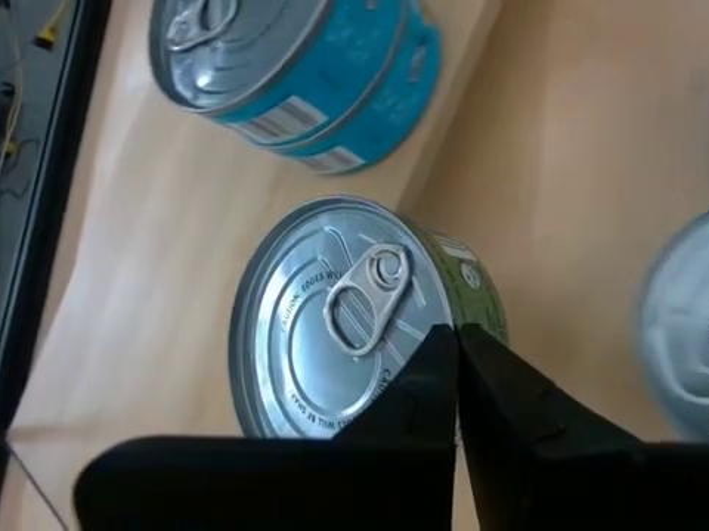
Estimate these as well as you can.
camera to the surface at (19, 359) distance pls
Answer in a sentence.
The surface at (19, 359) is at a depth of 0.384 meters.
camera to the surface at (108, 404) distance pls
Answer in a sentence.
The surface at (108, 404) is at a depth of 0.284 meters.
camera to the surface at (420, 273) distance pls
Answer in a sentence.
The surface at (420, 273) is at a depth of 0.110 meters.
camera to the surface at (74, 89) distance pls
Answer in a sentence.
The surface at (74, 89) is at a depth of 0.411 meters.
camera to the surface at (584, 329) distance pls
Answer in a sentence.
The surface at (584, 329) is at a depth of 0.171 meters.
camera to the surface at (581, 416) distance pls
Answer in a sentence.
The surface at (581, 416) is at a depth of 0.063 meters.
